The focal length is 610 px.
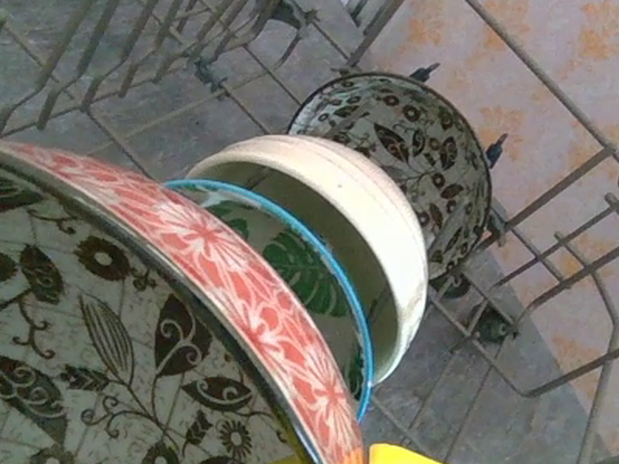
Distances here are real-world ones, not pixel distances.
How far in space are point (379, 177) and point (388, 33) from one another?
448mm

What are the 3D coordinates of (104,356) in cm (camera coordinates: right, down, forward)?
(-4.4, 2.7, 13.4)

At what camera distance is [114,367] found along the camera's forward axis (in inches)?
5.31

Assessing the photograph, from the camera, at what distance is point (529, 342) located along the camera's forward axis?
454 mm

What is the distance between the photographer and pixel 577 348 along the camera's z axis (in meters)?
0.506

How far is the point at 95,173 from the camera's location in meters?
0.078

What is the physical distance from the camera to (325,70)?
0.520 metres

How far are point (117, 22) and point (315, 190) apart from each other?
0.277 meters

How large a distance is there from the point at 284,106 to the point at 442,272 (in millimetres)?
205

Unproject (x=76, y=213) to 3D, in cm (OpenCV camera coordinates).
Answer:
(-2.6, -0.2, 7.0)

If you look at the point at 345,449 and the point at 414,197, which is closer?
the point at 345,449

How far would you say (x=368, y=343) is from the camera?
0.653ft

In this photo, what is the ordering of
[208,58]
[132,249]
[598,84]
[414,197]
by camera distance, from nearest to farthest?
[132,249] → [414,197] → [208,58] → [598,84]

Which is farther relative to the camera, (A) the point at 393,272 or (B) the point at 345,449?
(A) the point at 393,272

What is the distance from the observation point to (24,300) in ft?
0.421

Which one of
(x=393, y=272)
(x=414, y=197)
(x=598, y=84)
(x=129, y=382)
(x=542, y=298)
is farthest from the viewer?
(x=598, y=84)

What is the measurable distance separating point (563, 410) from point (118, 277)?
0.398 m

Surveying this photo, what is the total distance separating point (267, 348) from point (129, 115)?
13.42 inches

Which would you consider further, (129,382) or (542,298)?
(542,298)

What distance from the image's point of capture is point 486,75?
554mm

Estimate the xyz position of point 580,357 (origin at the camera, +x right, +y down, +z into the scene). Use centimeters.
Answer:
(23.6, 10.9, 50.4)

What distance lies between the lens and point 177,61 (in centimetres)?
42.9

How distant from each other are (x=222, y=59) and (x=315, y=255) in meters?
0.290
